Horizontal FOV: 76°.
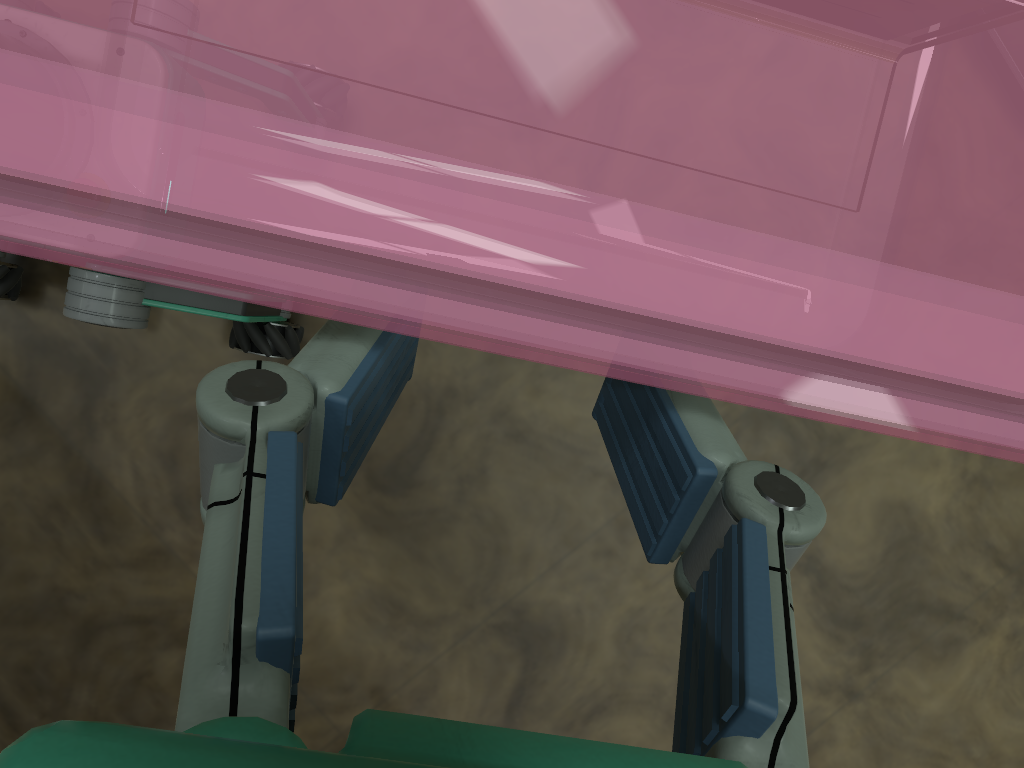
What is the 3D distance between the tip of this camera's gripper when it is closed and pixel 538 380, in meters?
1.042

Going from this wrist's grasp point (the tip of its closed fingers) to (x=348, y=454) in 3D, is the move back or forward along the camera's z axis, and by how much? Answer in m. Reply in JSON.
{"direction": "back", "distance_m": 0.026}

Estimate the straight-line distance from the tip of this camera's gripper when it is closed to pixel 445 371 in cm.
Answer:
103.1

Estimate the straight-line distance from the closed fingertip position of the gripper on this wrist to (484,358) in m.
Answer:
1.030

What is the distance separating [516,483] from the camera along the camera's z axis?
1185mm

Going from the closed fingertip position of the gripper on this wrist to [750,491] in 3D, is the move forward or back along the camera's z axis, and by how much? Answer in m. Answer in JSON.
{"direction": "back", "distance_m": 0.032}

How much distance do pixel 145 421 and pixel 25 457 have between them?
204 mm

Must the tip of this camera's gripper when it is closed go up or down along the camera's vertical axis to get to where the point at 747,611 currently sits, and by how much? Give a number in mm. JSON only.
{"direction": "down", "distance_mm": 28}

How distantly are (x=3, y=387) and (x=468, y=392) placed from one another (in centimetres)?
76.8

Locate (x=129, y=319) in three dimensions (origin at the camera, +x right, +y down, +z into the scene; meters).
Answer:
(-0.459, -0.077, 0.788)

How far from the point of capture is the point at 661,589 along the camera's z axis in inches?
48.53

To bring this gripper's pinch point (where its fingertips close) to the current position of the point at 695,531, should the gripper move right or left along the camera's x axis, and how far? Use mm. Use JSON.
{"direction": "right", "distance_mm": 30}

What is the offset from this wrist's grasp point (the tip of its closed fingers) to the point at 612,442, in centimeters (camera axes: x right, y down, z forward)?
(1.9, 1.3, 0.2)

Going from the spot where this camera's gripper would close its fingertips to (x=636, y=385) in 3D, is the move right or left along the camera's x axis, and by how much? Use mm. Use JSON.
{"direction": "right", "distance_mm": 23}

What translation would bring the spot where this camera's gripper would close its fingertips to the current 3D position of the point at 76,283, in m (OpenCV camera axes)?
(-0.506, -0.115, 0.635)

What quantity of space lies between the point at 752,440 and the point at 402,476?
645mm

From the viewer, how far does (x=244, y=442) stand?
0.275ft

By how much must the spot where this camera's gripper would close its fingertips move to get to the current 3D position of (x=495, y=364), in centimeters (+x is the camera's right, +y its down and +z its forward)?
(-3.0, -3.3, 103.1)

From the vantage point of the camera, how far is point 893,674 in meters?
1.297

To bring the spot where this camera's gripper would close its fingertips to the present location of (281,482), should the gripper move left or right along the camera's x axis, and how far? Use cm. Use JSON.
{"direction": "left", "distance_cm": 2.7}
